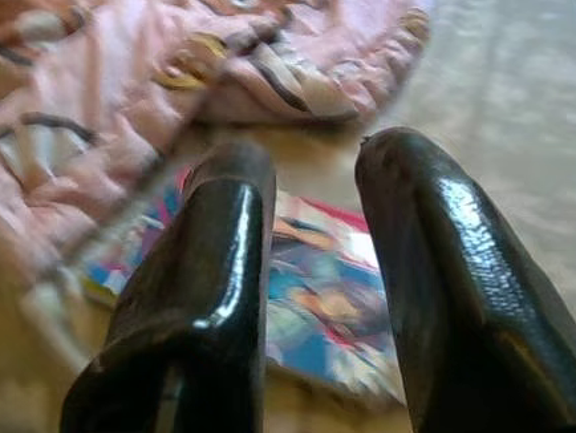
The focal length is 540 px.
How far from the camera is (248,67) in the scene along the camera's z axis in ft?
1.568

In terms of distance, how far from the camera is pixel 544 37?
68.0cm

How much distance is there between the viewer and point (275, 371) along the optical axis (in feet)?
1.052

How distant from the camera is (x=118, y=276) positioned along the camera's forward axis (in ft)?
1.176

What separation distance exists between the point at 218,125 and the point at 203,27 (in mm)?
92

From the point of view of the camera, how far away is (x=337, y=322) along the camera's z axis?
13.28 inches

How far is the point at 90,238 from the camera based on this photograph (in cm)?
38.2

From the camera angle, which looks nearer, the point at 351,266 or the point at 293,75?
the point at 351,266

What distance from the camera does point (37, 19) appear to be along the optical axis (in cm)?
47.5

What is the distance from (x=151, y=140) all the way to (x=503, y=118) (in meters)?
0.350

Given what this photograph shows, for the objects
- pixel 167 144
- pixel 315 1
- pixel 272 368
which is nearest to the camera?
pixel 272 368

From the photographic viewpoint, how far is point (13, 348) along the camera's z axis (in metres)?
0.345

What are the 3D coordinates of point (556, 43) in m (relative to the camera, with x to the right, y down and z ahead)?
(0.351, -0.226, 0.668)

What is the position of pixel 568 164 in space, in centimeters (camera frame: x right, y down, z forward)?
(26.2, -4.9, 48.4)

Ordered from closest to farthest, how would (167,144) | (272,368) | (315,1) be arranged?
(272,368) < (167,144) < (315,1)

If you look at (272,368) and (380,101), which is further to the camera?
(380,101)

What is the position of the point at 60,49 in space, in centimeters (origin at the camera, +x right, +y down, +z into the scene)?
(-18.7, -13.7, 43.9)

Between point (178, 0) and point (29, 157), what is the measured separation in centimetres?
36.0

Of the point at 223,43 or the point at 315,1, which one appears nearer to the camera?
the point at 223,43

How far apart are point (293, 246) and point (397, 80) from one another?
27.0 centimetres

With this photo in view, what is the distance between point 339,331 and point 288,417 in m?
0.058

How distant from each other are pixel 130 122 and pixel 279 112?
13.2 cm

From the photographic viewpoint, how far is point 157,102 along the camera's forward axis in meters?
0.438
